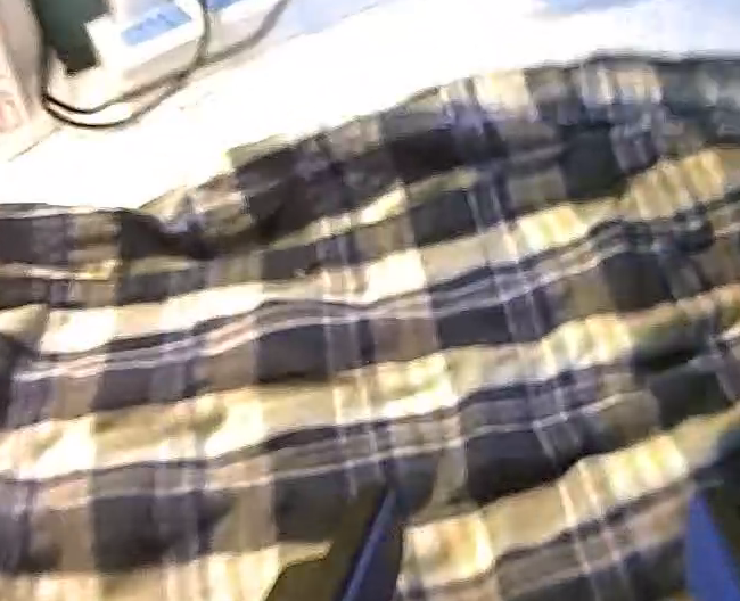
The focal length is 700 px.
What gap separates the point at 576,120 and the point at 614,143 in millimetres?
14

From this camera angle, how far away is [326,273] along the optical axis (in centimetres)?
19.8

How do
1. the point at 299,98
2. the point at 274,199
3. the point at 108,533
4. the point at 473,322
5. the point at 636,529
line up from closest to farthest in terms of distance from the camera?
the point at 636,529 < the point at 108,533 < the point at 473,322 < the point at 274,199 < the point at 299,98

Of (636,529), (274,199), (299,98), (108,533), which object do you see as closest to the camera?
(636,529)

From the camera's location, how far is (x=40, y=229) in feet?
0.687

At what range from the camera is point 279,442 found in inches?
6.54

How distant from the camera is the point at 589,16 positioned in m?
0.308

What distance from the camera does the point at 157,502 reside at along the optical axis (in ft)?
0.524

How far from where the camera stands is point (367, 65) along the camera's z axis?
0.299 m

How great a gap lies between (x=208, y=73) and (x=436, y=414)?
8.54 inches

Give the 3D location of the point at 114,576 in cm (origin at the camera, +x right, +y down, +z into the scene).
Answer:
(-6.4, 6.3, 15.0)

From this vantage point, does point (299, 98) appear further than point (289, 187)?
Yes

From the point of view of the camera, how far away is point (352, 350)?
179 millimetres

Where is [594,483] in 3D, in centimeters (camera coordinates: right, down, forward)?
(4.9, 4.1, 14.4)

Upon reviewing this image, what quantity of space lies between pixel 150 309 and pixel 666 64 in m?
0.194

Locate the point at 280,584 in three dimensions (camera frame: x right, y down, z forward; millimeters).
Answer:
(-14, 40, 94)

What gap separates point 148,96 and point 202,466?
19.7 centimetres

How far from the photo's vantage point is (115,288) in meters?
0.206

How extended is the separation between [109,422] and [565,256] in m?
0.131

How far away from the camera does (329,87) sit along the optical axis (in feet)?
0.950

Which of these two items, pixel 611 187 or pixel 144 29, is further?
pixel 144 29

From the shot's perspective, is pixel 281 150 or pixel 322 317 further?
pixel 281 150

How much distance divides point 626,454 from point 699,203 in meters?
0.085
